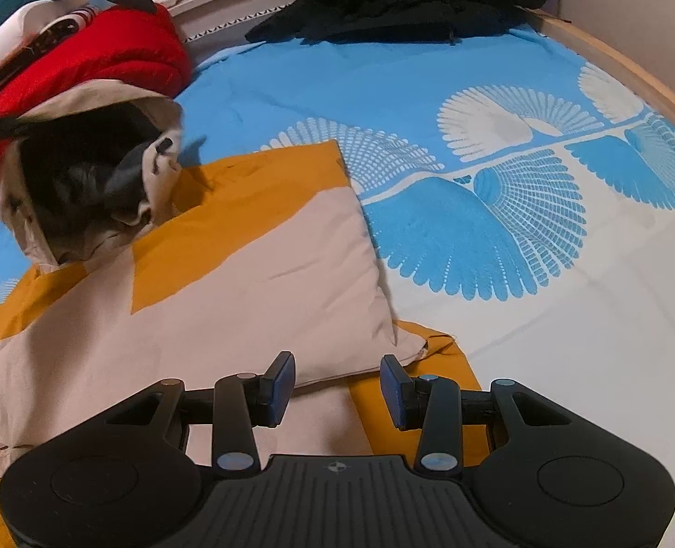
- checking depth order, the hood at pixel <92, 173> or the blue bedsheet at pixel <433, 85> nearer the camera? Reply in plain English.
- Pretty sure it's the hood.
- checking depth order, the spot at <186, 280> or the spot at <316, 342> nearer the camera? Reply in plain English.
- Pretty sure it's the spot at <316, 342>.
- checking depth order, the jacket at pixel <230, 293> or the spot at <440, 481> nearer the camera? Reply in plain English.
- Pretty sure it's the spot at <440, 481>.
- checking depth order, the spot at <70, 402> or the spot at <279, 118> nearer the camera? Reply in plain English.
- Pretty sure it's the spot at <70, 402>.
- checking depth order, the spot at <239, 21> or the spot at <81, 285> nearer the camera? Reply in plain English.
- Pretty sure it's the spot at <81, 285>.
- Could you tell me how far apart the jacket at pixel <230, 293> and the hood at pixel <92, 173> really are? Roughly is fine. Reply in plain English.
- I get 11 inches.
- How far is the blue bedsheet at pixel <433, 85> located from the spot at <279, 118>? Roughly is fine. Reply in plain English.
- Around 10 inches.
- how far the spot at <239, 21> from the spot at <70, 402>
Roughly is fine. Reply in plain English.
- Roughly 45 inches.
